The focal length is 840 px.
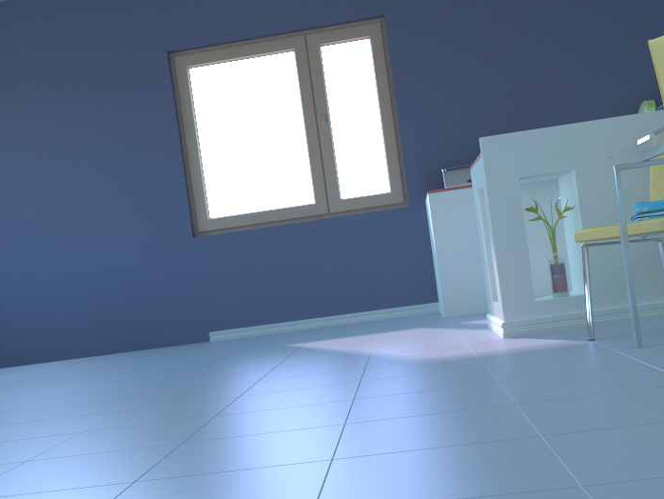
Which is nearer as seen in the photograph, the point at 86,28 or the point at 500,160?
the point at 500,160

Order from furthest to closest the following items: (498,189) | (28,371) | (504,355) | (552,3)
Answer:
(552,3) > (28,371) > (498,189) > (504,355)

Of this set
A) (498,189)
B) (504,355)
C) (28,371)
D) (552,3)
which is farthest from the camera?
(552,3)

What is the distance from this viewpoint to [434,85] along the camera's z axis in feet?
18.3

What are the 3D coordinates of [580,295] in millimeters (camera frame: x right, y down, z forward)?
(979, 183, 3336)

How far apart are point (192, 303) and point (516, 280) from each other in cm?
289

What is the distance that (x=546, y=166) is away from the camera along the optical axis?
3.36 metres

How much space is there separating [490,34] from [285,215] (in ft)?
5.82

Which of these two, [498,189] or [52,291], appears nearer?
[498,189]

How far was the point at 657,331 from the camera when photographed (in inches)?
114

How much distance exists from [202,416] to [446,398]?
2.30ft

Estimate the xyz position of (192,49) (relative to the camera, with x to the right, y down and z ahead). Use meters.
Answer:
(-0.94, -1.35, 5.78)

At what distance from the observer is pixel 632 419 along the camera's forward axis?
5.20 ft

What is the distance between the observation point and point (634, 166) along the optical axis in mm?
2554

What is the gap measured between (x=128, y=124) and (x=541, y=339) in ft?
11.8

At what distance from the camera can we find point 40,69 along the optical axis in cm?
582

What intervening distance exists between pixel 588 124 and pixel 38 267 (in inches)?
155

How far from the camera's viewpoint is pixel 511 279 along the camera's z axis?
336cm

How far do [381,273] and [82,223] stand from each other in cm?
208

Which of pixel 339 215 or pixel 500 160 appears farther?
pixel 339 215

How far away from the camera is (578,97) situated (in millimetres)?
5511

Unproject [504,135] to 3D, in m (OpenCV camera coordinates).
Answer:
(0.68, -0.45, 3.37)

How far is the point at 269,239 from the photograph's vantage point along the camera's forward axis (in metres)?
5.67
